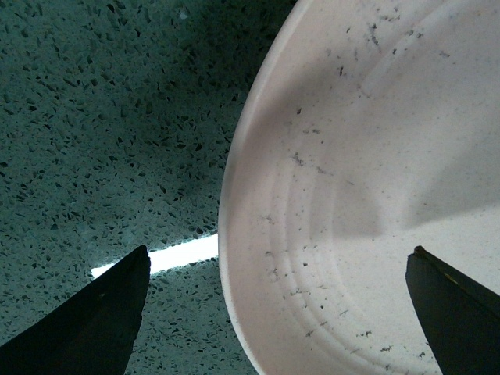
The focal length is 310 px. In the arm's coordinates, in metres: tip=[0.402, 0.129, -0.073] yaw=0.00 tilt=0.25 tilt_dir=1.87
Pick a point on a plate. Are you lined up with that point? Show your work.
Plate: at (363, 160)
Where the gripper would land: (276, 235)
Gap right in the image ≈ 0.029 m
Gap up in the image ≈ 0.029 m
Image right, in the arm's axes = (cos(yaw), sin(yaw)) = (cos(0.00), sin(0.00)) = (1.000, 0.000)
Image up, in the arm's axes = (-sin(yaw), cos(yaw)) = (0.000, 1.000)
Move = gap right × image right + gap up × image up = 0.029 × (1.000, 0.000) + 0.029 × (0.000, 1.000) = (0.029, 0.029) m
New position = tip + move = (0.402, 0.129) + (0.029, 0.029) = (0.431, 0.158) m
Length of the move = √(0.029² + 0.029²) = 0.041 m
Lined up (within 0.02 m)? 0.041 ≥ 0.02, so no
